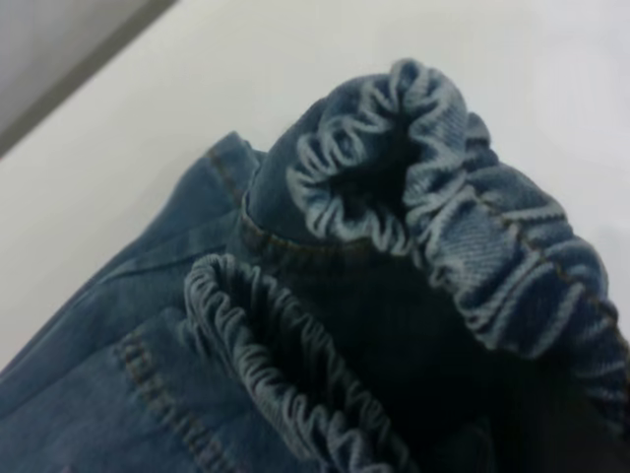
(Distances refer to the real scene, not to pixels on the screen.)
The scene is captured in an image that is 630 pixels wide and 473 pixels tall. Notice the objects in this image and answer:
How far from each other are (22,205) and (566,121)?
29.3 centimetres

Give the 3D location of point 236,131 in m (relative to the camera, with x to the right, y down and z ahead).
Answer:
(-0.045, -0.059, 0.316)

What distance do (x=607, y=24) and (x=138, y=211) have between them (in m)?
0.31

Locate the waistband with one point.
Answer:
(462, 216)

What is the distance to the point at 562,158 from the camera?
34.0 centimetres

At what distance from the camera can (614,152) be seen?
346 millimetres

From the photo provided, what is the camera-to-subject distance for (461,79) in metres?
0.35

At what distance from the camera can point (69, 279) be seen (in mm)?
274

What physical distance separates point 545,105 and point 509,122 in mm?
27

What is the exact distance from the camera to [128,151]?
30.4 cm

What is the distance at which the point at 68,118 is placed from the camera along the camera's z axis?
30.7cm

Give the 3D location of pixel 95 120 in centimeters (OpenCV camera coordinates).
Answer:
(-11.5, -6.2, 30.9)

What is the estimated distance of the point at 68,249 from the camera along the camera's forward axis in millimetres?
279

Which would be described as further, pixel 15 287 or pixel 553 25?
pixel 553 25

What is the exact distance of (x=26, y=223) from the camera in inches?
11.10

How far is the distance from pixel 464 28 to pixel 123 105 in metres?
0.21
